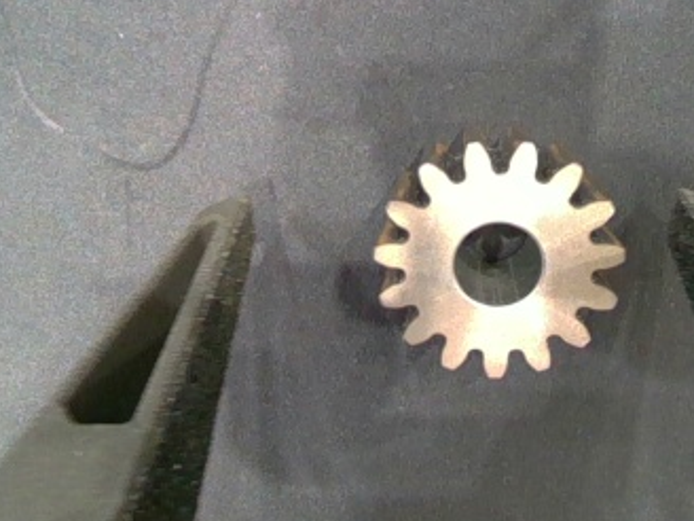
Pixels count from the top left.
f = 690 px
How far is the spot at pixel (x=559, y=68) from where the picture was taken? Tell me briefly. It's roughly 126 mm from the lens.
Estimate the distance between the camera and the gear at (x=500, y=259). Tell me briefly. Depth: 123 mm.
i need the depth for the spot at pixel (x=53, y=356)
Tell me briefly. Roughly 163 mm from the viewpoint.
Distance of the spot at pixel (x=563, y=371) from the lens? Tell me briefly. About 146 mm from the camera.
Determine the distance from the spot at pixel (x=563, y=371) to the gear at (x=500, y=259). Tell me briefly. I'd say 38 mm.
How far away does the spot at pixel (x=37, y=291) sit from the point where this was shot? Tell me briefly. Roughly 158 mm from the viewpoint.
what is distance of the spot at pixel (x=439, y=494) to the camera
Tell me briefly. 160 mm or so.
